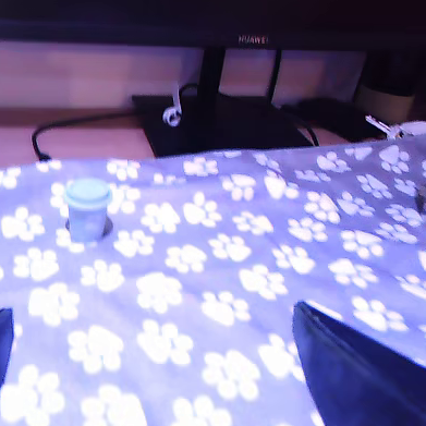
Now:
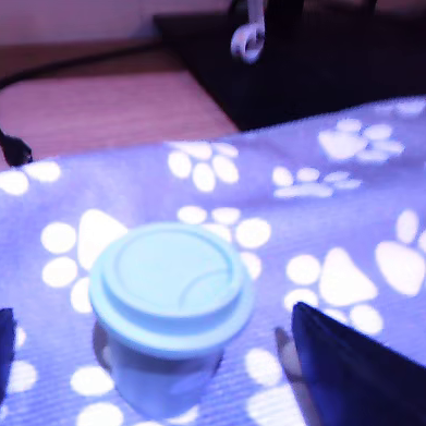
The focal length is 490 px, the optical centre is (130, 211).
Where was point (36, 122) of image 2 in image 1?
[57, 148]
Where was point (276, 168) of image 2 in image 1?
[155, 173]
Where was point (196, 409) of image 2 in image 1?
[96, 242]
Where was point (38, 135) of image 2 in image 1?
[56, 153]
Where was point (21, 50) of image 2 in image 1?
[54, 110]
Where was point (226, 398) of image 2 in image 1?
[108, 241]
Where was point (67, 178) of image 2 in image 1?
[63, 168]
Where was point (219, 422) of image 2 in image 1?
[103, 246]
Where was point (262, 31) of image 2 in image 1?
[179, 111]
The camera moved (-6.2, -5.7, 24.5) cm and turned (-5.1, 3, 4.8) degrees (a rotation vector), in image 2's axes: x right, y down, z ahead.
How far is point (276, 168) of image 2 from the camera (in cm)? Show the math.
Same point in image 1: (155, 173)
Lens distortion: small
With the camera's turn undone = (155, 173) rotated by (5.1, -3, -4.8) degrees = (124, 128)
Parallax in x = 124 - 276 = -152 px
Pixels from centre = 124 - 130 = -6 px
Depth = (focal length × move right - pixels from centre × move ahead) / parallax = (490 × (-6.2) - (-6) × 24.5) / (-152) = (-3038 - (-147)) / (-152) = -2891 / (-152) = 19.0 cm
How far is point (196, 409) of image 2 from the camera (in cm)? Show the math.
Same point in image 1: (96, 242)
Lens distortion: small
With the camera's turn undone = (96, 242) rotated by (5.1, -3, -4.8) degrees = (71, 202)
Parallax in y = 202 - 409 = -207 px
Pixels from centre = 202 - 211 = -9 px
Depth = (focal length × move down - pixels from centre × move ahead) / parallax = (490 × (-5.7) - (-9) × 24.5) / (-207) = (-2793 - (-220.5)) / (-207) = -2572.5 / (-207) = 12.4 cm
